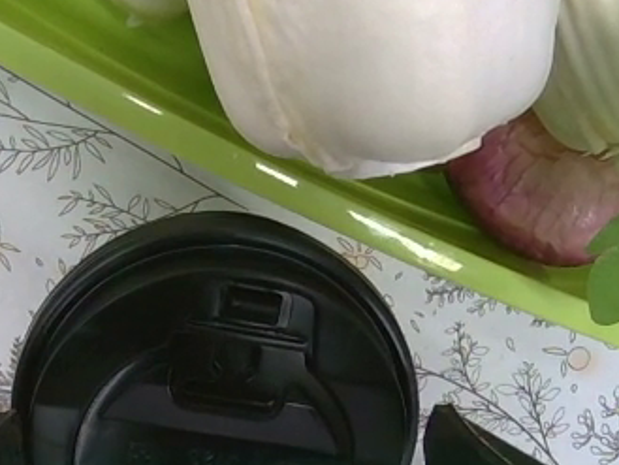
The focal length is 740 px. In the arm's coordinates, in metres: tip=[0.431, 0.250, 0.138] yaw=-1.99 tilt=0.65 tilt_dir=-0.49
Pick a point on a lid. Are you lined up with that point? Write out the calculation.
Lid: pixel (215, 392)
Spot straight below the gripper: (223, 429)
Offset right in the image ≈ -0.001 m
Offset up in the image ≈ 0.010 m
Image right, in the arm's axes = (cos(yaw), sin(yaw)) = (cos(-1.99), sin(-1.99)) = (-0.407, -0.913)
Image up, in the arm's axes = (-sin(yaw), cos(yaw)) = (0.913, -0.407)
Move = offset right · image right + offset up · image up = -0.001 · (-0.407, -0.913) + 0.010 · (0.913, -0.407) = (0.010, -0.003) m
Target = tip + move = (0.431, 0.250) + (0.010, -0.003) = (0.441, 0.247) m
Length of the move = √(0.010² + (-0.003)²) = 0.010 m
Lined up (within 0.02 m)? 0.010 < 0.02, so yes
